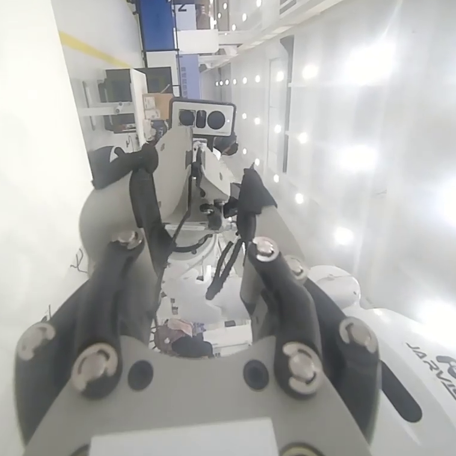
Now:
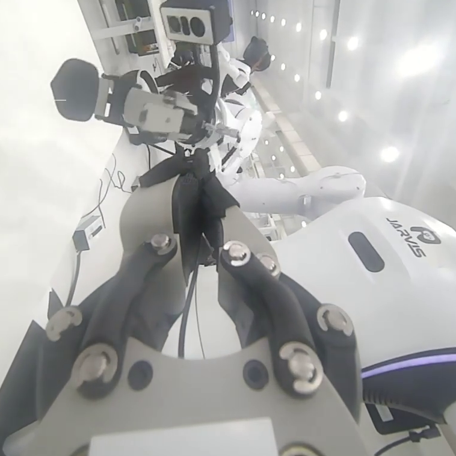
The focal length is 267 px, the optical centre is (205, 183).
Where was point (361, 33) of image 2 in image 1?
[309, 131]
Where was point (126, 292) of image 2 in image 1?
on the gripper
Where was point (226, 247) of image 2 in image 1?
moved
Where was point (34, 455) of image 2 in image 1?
on the gripper
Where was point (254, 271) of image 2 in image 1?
on the gripper
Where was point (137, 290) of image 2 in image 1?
on the gripper
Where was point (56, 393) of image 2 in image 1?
on the gripper
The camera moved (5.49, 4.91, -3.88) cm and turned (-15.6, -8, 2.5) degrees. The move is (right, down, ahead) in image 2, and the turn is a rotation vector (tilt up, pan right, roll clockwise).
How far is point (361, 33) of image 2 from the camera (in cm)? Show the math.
Same point in image 1: (309, 131)
Lens distortion: small
Without the rotation = (309, 131) rotated by (15.6, 8, -2.5) degrees = (364, 35)
Disparity in x = 364 - 361 = 3 px, too small to triangulate
Estimated depth: about 469.7 cm
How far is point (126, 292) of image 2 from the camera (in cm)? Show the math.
Same point in image 1: it moves with the camera, so can't triangulate
Estimated depth: about 7.6 cm
